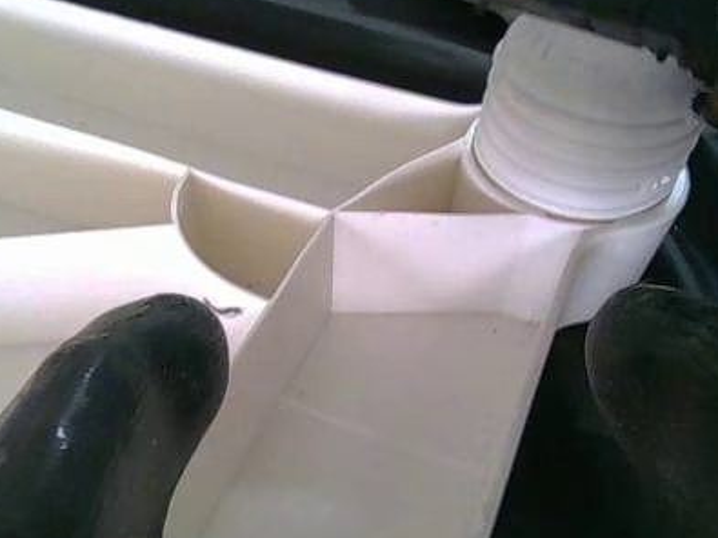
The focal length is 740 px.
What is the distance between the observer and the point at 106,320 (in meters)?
0.09

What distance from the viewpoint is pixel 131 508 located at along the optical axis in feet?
0.23

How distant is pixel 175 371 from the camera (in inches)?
3.28

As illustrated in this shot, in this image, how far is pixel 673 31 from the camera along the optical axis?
10.2 cm

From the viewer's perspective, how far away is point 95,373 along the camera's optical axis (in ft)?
0.23

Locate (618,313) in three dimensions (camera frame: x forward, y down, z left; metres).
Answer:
(0.097, 0.006, -0.034)

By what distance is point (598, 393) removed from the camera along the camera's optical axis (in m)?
0.10

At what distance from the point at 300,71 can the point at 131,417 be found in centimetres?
19.5

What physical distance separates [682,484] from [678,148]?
12.0 cm

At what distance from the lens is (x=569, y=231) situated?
0.611ft

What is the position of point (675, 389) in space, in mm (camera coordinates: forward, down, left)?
(82, 13, -35)

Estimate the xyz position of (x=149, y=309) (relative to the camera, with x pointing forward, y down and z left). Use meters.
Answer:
(0.090, 0.005, 0.026)

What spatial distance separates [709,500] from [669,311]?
2.3 centimetres

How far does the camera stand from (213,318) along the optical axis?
0.326 feet

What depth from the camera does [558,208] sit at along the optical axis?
18.7 centimetres
